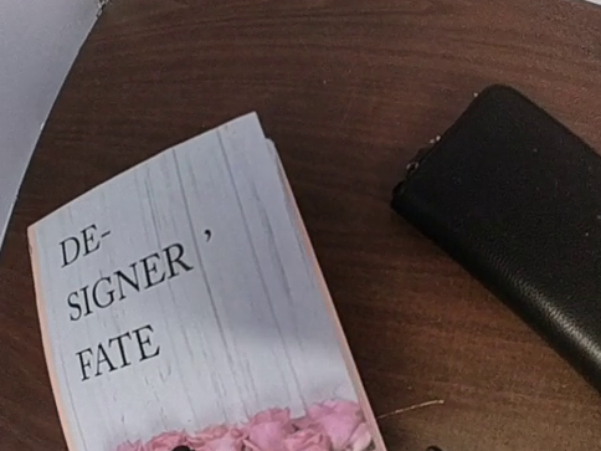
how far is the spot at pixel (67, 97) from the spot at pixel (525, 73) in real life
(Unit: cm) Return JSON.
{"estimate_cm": 40.8}
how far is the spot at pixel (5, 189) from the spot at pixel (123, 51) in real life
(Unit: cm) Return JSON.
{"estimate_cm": 18.4}
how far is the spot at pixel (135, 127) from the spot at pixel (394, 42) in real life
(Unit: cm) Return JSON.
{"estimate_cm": 21.8}
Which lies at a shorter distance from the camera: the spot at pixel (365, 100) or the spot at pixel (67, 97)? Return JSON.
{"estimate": "spot at pixel (365, 100)"}
